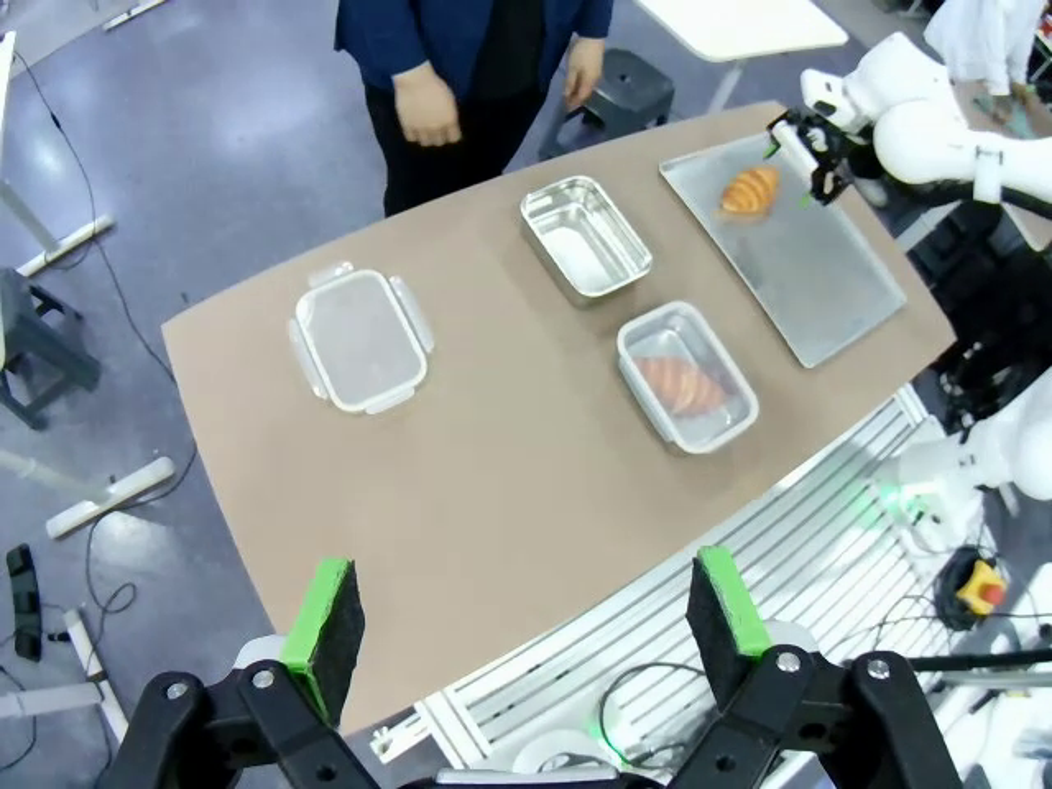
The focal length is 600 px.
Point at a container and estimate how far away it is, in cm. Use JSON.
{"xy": [585, 242], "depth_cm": 85.4}
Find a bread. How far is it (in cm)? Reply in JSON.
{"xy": [681, 387], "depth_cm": 78.4}
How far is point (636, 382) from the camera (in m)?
0.730
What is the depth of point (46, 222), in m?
1.724
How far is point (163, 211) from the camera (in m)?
1.801
